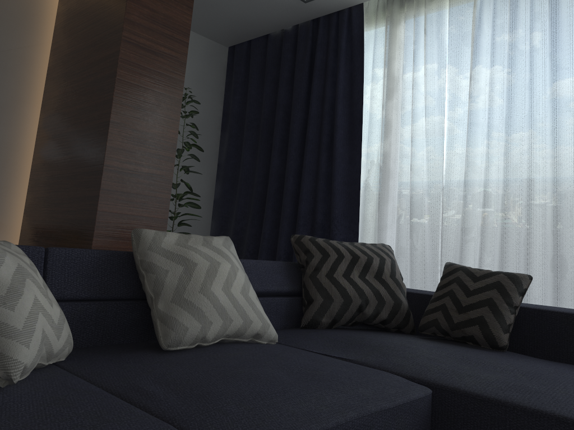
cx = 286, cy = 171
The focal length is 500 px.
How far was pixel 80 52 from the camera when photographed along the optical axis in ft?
10.5

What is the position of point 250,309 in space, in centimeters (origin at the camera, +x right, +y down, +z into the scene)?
(-13, 50, 178)

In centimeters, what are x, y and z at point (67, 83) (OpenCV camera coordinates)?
(-144, -58, 325)

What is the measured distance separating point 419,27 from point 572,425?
2774 millimetres

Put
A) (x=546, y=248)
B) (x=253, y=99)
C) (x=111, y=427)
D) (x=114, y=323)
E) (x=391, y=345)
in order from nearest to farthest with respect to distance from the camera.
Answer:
1. (x=111, y=427)
2. (x=114, y=323)
3. (x=391, y=345)
4. (x=546, y=248)
5. (x=253, y=99)

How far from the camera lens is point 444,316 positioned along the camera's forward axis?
217 cm

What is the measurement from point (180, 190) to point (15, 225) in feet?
4.31

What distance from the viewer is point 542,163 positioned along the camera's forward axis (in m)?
2.83

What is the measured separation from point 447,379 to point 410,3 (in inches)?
111

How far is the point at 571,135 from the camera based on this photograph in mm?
2756

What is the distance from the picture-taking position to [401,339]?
6.54 feet

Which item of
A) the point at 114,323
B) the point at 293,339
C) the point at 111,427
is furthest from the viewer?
the point at 293,339

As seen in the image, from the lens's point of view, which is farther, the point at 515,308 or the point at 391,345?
the point at 515,308

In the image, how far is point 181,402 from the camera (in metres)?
1.10

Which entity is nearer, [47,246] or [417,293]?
[417,293]

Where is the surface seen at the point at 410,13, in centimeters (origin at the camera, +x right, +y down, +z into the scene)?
(89, -114, 358)

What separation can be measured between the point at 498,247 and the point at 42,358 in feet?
8.14

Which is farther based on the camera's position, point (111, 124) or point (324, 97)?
point (324, 97)

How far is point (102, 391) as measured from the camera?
1.16m

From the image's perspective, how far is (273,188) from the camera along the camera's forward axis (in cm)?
406

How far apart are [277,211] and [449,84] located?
5.47 ft

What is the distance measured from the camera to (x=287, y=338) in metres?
2.00

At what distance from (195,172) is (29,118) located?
1.23 meters
